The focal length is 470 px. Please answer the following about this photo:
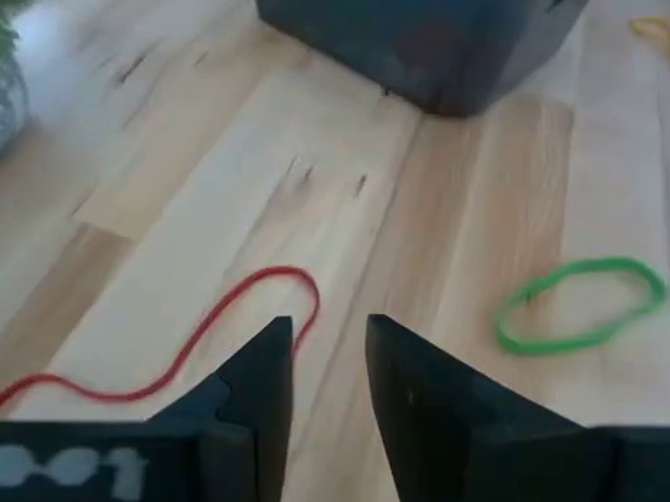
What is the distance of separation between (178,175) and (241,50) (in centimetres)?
11.3

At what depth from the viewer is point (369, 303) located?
0.626 ft

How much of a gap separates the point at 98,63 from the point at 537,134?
263 millimetres

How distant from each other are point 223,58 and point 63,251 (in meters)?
0.161

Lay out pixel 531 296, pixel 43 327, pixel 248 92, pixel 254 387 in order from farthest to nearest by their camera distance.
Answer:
pixel 248 92, pixel 531 296, pixel 43 327, pixel 254 387

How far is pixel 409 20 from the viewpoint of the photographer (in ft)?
0.774

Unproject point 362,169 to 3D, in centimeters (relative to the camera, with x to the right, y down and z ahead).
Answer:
(1.3, -4.0, 23.5)

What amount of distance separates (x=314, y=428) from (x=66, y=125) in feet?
0.689

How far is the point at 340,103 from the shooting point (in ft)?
0.872

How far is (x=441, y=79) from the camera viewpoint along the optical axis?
0.247 meters

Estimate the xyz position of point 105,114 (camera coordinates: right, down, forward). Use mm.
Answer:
(-129, -77, 251)

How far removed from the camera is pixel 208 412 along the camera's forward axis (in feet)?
0.200

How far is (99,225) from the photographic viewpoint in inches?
8.09

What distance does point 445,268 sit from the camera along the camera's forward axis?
20.3 cm

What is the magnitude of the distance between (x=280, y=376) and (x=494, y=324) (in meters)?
0.134

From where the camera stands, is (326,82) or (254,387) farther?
(326,82)

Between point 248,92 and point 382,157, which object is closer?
point 382,157

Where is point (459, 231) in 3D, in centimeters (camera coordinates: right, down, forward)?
(5.6, -0.9, 21.6)

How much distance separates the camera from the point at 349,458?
6.13 inches

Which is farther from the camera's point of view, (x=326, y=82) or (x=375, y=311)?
(x=326, y=82)

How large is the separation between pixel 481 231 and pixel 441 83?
0.086 m

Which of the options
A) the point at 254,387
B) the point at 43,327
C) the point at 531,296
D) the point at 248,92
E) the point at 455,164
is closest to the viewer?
the point at 254,387

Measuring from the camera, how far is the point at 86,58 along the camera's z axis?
28.2 cm
